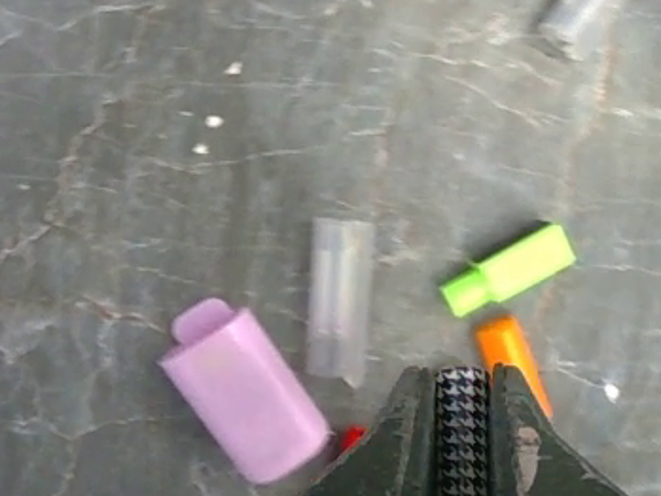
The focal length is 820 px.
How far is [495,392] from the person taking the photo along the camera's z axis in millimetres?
124

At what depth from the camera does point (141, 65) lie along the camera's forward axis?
20.4 centimetres

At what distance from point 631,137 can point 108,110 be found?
0.444 ft

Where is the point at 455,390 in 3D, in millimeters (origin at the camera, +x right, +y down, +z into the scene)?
(21, 24, 134)

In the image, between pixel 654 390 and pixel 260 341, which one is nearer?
pixel 260 341

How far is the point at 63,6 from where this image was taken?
20.0 centimetres

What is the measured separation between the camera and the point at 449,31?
21.1cm

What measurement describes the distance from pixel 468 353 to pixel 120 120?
4.14 inches

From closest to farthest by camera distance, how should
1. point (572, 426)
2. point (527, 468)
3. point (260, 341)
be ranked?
point (527, 468) < point (260, 341) < point (572, 426)

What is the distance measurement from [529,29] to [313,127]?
6.3cm

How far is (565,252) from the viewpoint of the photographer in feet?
0.683

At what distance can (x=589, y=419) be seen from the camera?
22.7 cm

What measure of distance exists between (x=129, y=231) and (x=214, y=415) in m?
0.049

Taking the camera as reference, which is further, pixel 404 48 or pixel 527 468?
pixel 404 48

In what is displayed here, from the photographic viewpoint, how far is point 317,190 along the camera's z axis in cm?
21.2

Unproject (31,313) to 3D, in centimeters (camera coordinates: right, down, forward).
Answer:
(-6.9, 1.6, 20.7)

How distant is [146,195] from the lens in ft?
0.678

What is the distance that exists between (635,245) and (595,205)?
0.056 feet

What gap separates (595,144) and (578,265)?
0.112ft

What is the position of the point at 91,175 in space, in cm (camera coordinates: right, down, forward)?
(-5.4, -1.7, 20.5)

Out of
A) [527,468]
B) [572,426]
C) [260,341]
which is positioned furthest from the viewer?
[572,426]

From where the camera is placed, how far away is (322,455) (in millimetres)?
218

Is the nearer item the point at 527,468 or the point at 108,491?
the point at 527,468
